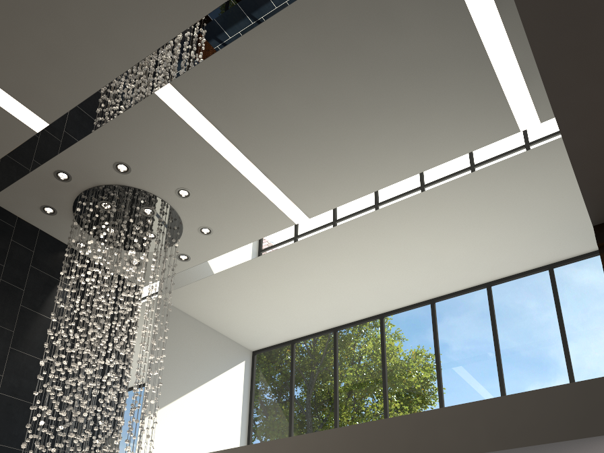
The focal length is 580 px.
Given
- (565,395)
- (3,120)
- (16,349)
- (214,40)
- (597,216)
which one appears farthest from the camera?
(16,349)

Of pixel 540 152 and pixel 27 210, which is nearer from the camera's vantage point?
pixel 540 152

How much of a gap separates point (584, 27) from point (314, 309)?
7727 millimetres

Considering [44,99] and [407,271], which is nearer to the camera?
[44,99]

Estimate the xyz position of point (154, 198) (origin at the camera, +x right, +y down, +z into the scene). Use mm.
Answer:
(-1727, -301, 7107)

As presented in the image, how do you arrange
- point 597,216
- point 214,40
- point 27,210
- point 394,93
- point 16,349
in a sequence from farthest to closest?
point 27,210
point 16,349
point 394,93
point 214,40
point 597,216

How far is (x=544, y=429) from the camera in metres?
4.68

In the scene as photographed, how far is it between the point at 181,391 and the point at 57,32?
5095mm

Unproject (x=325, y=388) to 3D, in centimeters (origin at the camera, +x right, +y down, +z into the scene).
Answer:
(37, 257, 907)

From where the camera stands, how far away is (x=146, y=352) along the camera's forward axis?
623 cm

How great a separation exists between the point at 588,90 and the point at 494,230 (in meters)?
5.90

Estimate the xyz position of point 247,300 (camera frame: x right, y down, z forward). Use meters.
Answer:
(-0.85, 1.14, 8.97)

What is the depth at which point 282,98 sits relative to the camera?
19.5ft

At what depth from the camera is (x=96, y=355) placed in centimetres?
581

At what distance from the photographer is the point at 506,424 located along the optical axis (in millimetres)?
4884

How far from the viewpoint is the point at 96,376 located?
5567 millimetres

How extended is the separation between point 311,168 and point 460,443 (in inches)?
132

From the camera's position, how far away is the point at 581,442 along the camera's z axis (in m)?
4.56

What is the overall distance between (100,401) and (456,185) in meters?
4.50

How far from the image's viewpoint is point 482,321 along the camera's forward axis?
8143 millimetres

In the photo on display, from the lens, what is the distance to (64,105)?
6094 mm

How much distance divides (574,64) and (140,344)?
5.35 meters

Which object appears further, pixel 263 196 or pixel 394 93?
pixel 263 196
